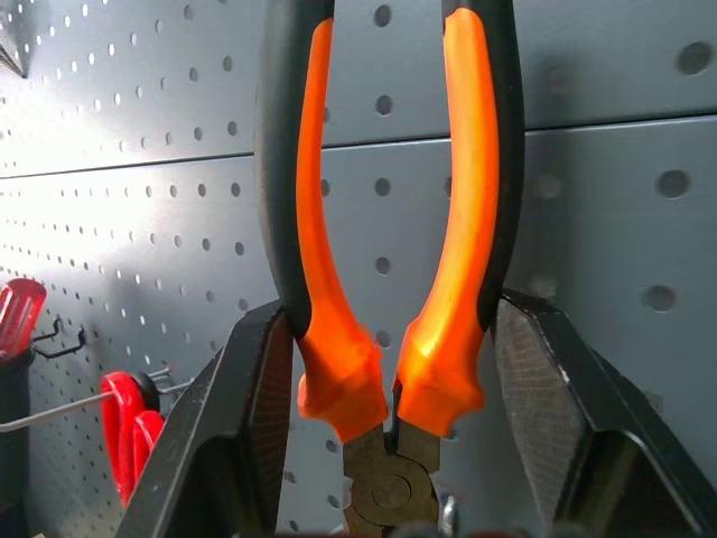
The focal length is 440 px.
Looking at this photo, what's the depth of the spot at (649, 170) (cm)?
Roughly 9.4 cm from the viewpoint.
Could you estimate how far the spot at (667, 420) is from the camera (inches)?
I'd say 4.0 in.
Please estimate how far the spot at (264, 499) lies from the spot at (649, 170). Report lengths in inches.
Looks like 3.9 in.
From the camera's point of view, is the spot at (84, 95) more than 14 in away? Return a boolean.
False
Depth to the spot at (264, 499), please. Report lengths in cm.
Its depth is about 6.8 cm.
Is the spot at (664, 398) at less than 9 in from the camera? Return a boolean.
True
